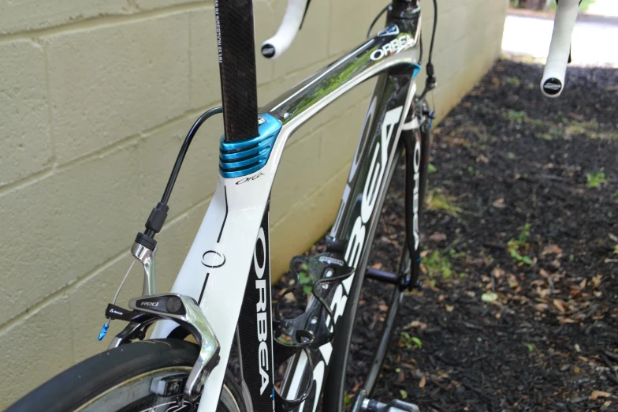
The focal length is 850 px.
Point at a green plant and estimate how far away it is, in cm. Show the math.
Position in the image: (519, 245)
Opposite edges: (518, 261), (524, 224)
Apparent size = √((524 - 518)² + (261 - 224)²) = 37 px
True size ≈ 11.0 cm
Distance = focal length · true size / apparent size = 850 · 11.0 / 37 = 252.7 cm
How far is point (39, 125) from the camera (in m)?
1.31
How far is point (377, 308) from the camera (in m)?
2.14
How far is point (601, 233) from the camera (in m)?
2.56
